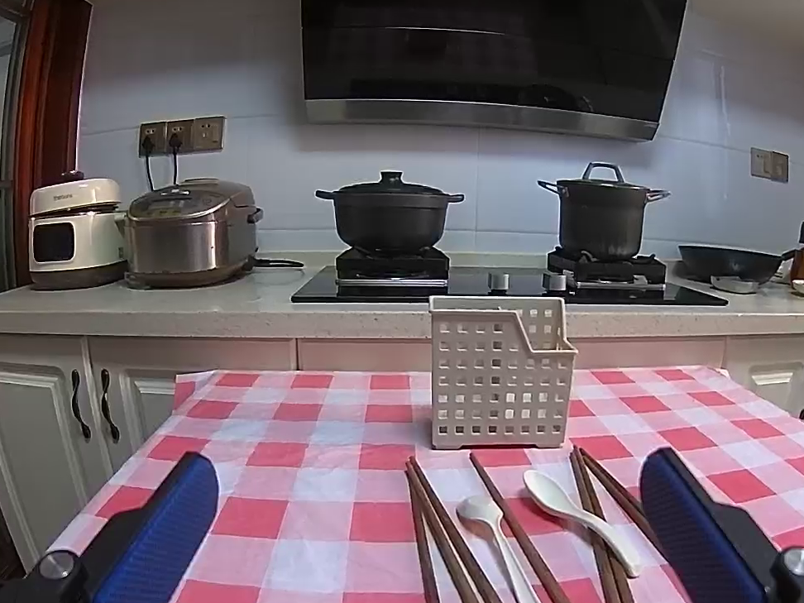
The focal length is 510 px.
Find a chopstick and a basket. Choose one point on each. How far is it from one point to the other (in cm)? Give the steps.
Chopstick: pixel (557, 595), depth: about 28.9 cm
Basket: pixel (503, 363), depth: about 49.4 cm
Gap across the image: about 13.5 cm
Depth gap = 49.4 - 28.9 = 20.5 cm
Straight-line distance = sqrt(gap across the image^2 + depth gap^2) = sqrt(13.5^2 + 20.5^2) = 24.5 cm
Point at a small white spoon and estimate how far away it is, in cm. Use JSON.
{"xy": [475, 509], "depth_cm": 37.6}
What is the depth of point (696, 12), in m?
1.23
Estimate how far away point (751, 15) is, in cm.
112.1
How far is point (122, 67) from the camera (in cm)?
115.1
